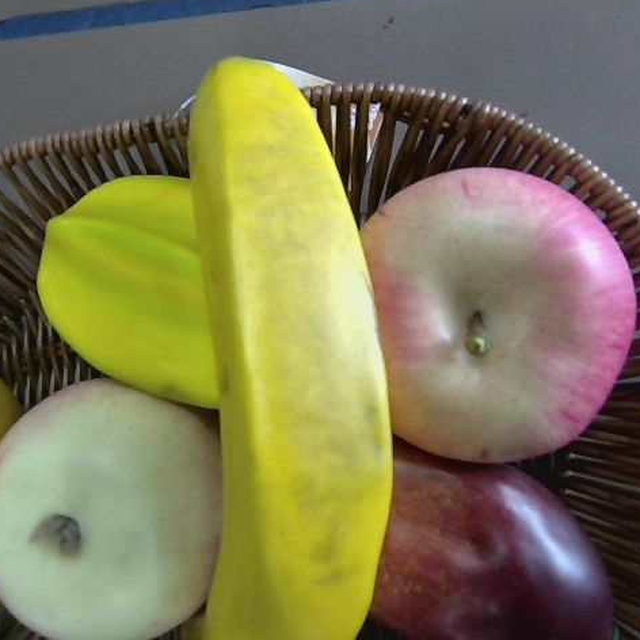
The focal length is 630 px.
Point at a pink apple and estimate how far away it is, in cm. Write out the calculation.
Location: (502, 284)
Endpoints: (482, 168), (529, 456)
Apparent size = sqrt((529 - 482)^2 + (456 - 168)^2) = 292 px
Physical size ≈ 7.6 cm
Depth = focal length * physical size / apparent size = 630 * 7.6 / 292 = 16.4 cm
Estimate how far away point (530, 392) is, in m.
0.153
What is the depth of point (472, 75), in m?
0.243
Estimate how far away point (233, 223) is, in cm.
15.1
